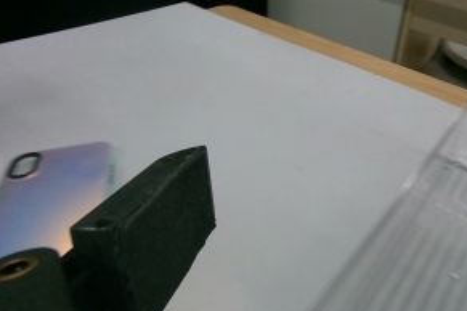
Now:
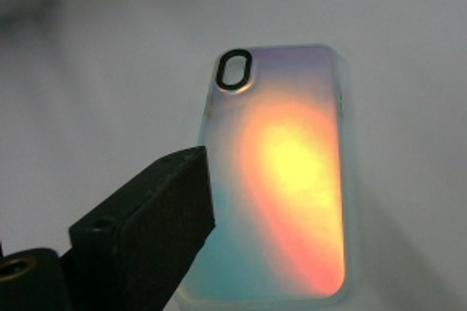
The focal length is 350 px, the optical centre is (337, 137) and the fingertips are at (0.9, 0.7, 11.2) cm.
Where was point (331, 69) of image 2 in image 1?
[107, 156]
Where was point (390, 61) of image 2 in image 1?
[155, 146]
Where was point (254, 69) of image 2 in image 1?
[42, 163]
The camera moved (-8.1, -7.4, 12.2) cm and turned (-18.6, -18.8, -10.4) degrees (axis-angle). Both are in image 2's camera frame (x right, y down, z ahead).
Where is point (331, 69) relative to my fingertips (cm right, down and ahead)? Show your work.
In image 1: (107, 156)
Lens distortion: small
With the camera's turn undone = (107, 156) rotated by (18.6, 18.8, 10.4) degrees = (250, 16)
Parallax in x = 250 - 331 = -81 px
Pixels from centre = 250 - 337 = -87 px
Depth = (focal length · move right - pixels from centre · move ahead) / parallax = (350 · (-8.1) - (-87) · 12.2) / (-81) = (-2835 - (-1061.4)) / (-81) = -1773.6 / (-81) = 21.9 cm
Right of the camera = (x - centre x) · depth / focal length = (331 - 337) · 21.9 / 350 = -0.4 cm
Down from the camera = (y - centre y) · depth / focal length = (69 - 137) · 21.9 / 350 = -4.3 cm
Offset = (right, down, depth) - fingertips = (-0.4, -4.3, 21.9) - (0.9, 0.7, 11.2) = (-1.3, -5.0, 10.7) cm
If I closed now, would that point be between the fingertips? no
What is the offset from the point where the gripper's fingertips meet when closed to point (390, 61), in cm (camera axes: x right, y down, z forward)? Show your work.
In image 1: (155, 146)
Lens distortion: small
With the camera's turn undone = (155, 146) rotated by (18.6, 18.8, 10.4) degrees = (289, 12)
Parallax in x = 289 - 390 = -101 px
Pixels from centre = 289 - 337 = -48 px
Depth = (focal length · move right - pixels from centre · move ahead) / parallax = (350 · (-8.1) - (-48) · 12.2) / (-101) = (-2835 - (-585.6)) / (-101) = -2249.4 / (-101) = 22.3 cm
Right of the camera = (x - centre x) · depth / focal length = (390 - 337) · 22.3 / 350 = 3.4 cm
Down from the camera = (y - centre y) · depth / focal length = (61 - 137) · 22.3 / 350 = -4.8 cm
Offset = (right, down, depth) - fingertips = (3.4, -4.8, 22.3) - (0.9, 0.7, 11.2) = (2.5, -5.5, 11.1) cm
If I closed now, would that point be between the fingertips? no
